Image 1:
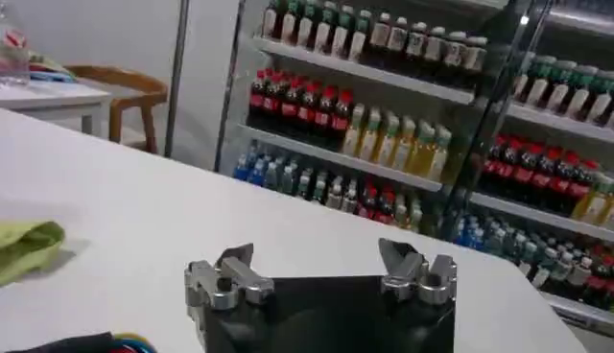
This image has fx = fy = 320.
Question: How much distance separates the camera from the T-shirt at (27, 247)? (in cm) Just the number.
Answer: 33.5

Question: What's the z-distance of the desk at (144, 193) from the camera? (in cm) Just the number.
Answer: 50.7

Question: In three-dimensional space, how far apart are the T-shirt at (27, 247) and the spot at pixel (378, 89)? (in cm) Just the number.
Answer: 149.1

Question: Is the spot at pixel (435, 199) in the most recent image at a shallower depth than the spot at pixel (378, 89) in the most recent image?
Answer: yes

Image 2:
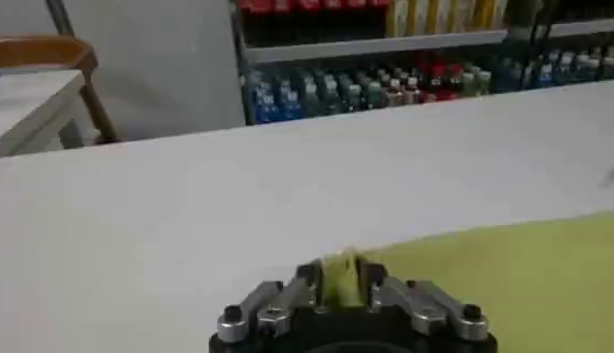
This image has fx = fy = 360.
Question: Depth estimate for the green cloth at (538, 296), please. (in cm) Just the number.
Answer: 20.0

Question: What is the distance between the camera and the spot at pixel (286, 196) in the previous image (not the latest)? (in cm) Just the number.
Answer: 63.1

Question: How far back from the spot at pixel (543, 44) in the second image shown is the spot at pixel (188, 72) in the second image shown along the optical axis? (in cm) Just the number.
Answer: 45.9

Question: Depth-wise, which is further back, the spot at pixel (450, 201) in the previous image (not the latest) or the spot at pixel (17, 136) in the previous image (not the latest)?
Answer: spot at pixel (450, 201) in the previous image (not the latest)

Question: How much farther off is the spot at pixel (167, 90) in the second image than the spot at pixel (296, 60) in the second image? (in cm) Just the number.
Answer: 32.0

